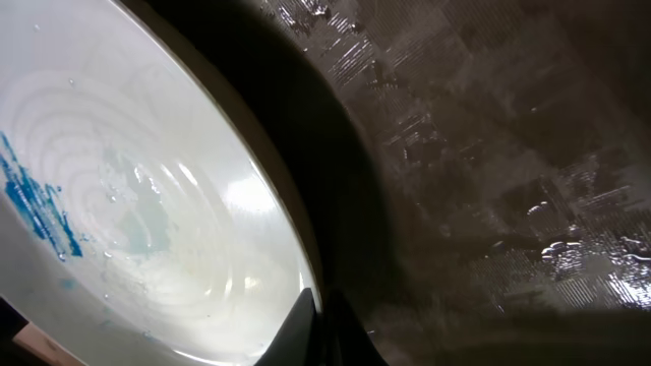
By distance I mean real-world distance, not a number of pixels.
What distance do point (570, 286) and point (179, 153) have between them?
4.04 inches

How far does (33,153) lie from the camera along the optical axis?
124 mm

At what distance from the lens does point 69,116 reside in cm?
10.5

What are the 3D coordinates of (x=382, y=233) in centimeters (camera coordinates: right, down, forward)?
(1.6, 1.3, 8.6)

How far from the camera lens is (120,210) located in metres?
0.12

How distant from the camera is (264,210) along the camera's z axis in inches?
3.57

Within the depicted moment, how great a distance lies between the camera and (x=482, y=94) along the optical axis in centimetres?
6.3

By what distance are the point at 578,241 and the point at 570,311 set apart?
0.064 feet

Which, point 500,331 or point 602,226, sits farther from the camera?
point 500,331

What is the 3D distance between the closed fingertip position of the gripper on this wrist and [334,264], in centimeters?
1.1

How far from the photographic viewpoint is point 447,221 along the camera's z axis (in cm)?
7.7

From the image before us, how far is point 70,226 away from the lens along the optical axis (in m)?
0.14

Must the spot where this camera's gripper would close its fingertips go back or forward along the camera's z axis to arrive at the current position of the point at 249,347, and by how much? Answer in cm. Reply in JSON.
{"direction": "forward", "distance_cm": 3.3}

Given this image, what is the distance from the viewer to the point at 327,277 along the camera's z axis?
10.3cm

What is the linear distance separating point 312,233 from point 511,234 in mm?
48

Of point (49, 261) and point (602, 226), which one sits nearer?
point (602, 226)

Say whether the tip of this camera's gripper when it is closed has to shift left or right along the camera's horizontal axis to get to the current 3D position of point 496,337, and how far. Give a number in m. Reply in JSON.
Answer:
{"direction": "right", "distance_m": 0.046}

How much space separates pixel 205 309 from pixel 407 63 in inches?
4.51

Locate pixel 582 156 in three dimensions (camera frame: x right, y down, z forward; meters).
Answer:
(0.048, -0.005, 0.060)

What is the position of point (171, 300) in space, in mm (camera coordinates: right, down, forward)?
(-62, 49, 135)

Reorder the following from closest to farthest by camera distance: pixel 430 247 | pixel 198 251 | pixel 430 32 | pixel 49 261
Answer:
pixel 430 32
pixel 430 247
pixel 198 251
pixel 49 261

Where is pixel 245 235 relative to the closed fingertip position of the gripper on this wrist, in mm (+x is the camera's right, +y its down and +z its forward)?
(-23, -19, 4)

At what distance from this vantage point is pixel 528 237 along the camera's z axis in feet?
0.23

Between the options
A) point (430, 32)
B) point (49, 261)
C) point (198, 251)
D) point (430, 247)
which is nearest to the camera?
point (430, 32)

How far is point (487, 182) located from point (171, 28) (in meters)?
0.08

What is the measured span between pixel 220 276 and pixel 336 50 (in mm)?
84

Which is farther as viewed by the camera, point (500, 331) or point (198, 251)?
point (198, 251)
